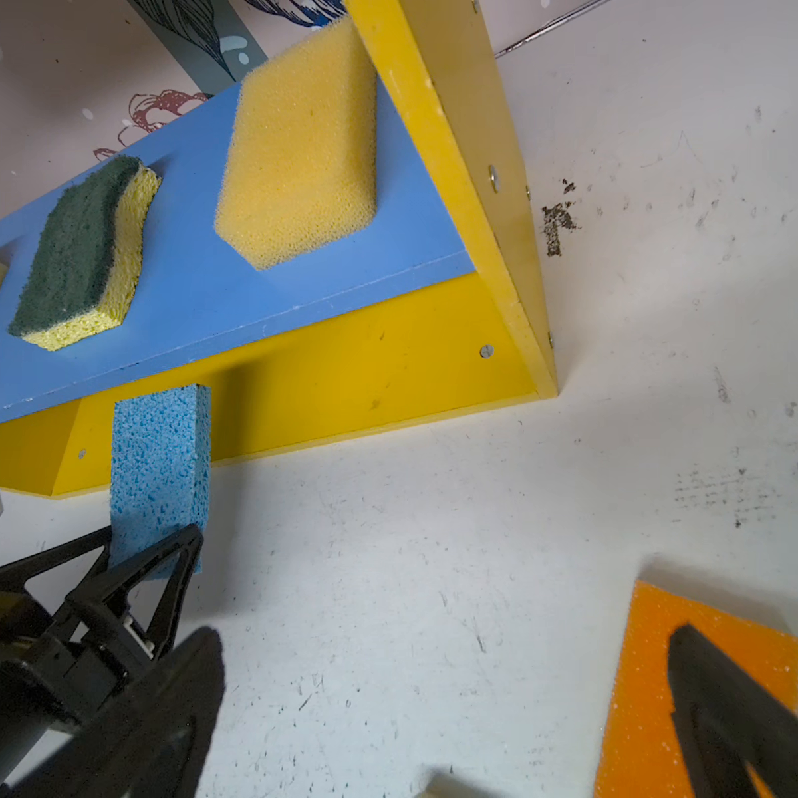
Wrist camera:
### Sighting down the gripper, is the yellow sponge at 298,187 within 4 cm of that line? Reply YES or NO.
NO

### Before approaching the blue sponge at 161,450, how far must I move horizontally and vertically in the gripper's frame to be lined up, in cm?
left by 19.8, then down by 8.2

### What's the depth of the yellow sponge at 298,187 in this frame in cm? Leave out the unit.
18.6

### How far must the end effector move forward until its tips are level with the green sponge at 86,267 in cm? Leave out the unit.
18.3

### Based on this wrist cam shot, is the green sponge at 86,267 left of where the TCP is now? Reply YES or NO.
YES

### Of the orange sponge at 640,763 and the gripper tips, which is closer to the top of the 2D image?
the gripper tips

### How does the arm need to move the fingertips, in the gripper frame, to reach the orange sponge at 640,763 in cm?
right by 8.4, then down by 13.2, then forward by 4.5

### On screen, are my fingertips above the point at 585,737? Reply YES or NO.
YES

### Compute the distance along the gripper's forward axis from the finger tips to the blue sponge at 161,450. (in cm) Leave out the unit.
19.6

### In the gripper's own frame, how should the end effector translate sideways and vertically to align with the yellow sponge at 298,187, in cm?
left by 6.2, then up by 7.7

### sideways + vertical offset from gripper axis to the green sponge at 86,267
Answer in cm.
left by 19.8, then up by 3.7

